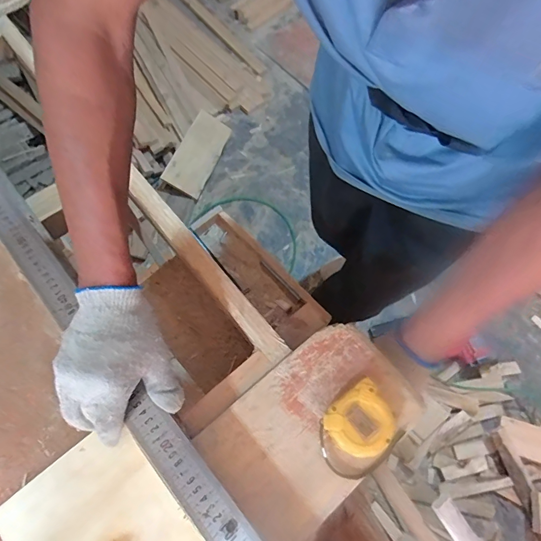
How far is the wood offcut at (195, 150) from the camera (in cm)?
134.7
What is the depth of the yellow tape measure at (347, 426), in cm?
40.5
